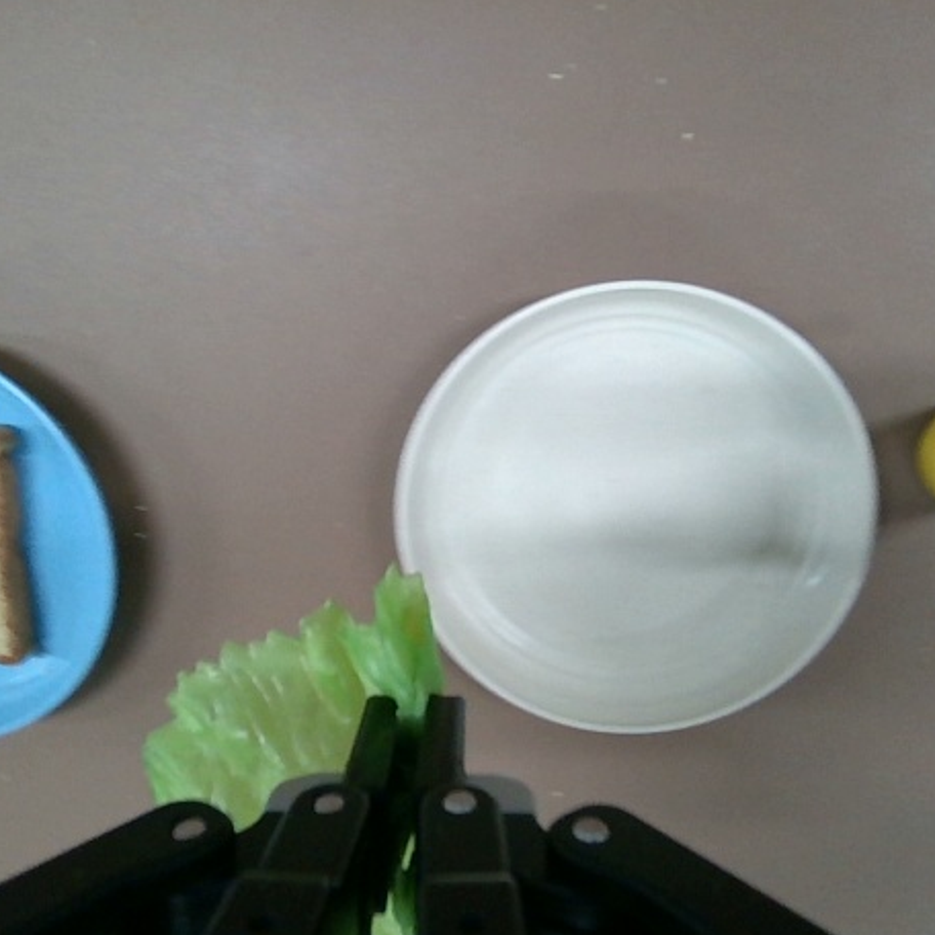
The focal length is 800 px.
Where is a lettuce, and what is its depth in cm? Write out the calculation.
Pixel: (267, 714)
Edge pixels: (150, 785), (429, 625)
Span in pixels = sqrt((429 - 150)^2 + (785 - 625)^2) = 322 px
Physical span ≈ 7.2 cm
Distance = focal length * physical span / span in pixels = 800 * 7.2 / 322 = 17.9 cm
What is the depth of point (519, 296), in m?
0.34
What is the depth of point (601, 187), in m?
0.33
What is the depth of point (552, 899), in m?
0.11
